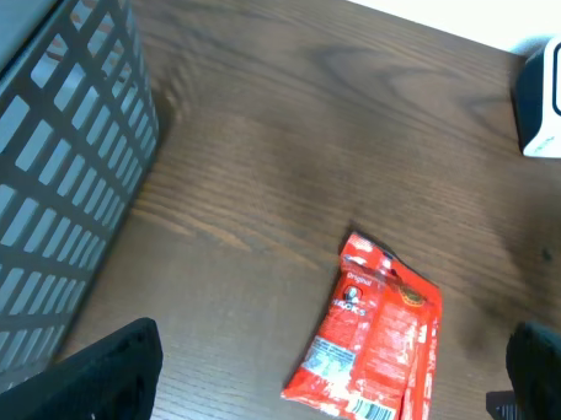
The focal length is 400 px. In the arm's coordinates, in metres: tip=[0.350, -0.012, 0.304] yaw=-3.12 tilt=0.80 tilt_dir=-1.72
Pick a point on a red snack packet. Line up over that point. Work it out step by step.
Red snack packet: at (366, 373)
Where the gripper would land: (271, 337)
Error right in the image ≈ 0.085 m
Error up in the image ≈ -0.030 m
Image right, in the arm's axes = (cos(yaw), sin(yaw)) = (cos(-3.12), sin(-3.12)) = (-1.000, -0.022)
Image up, in the arm's axes = (-sin(yaw), cos(yaw)) = (0.022, -1.000)
Move = error right × image right + error up × image up = 0.085 × (-1.000, -0.022) + (-0.030) × (0.022, -1.000) = (-0.086, 0.028) m
Goal = tip + move = (0.350, -0.012) + (-0.086, 0.028) = (0.264, 0.016) m
Length of the move = √((-0.086)² + 0.028²) = 0.090 m
Lined up already (within 0.02 m)? 0.090 ≥ 0.02, so no
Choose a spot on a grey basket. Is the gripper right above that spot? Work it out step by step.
Grey basket: at (48, 125)
Where the gripper would land: (271, 337)
Error right in the image ≈ -0.129 m
Error up in the image ≈ 0.101 m
Image right, in the arm's axes = (cos(yaw), sin(yaw)) = (cos(-3.12), sin(-3.12)) = (-1.000, -0.022)
Image up, in the arm's axes = (-sin(yaw), cos(yaw)) = (0.022, -1.000)
Move = error right × image right + error up × image up = -0.129 × (-1.000, -0.022) + 0.101 × (0.022, -1.000) = (0.131, -0.098) m
Goal = tip + move = (0.350, -0.012) + (0.131, -0.098) = (0.481, -0.110) m
Length of the move = √(0.131² + (-0.098)²) = 0.164 m
Lined up (within 0.02 m)? 0.164 ≥ 0.02, so no
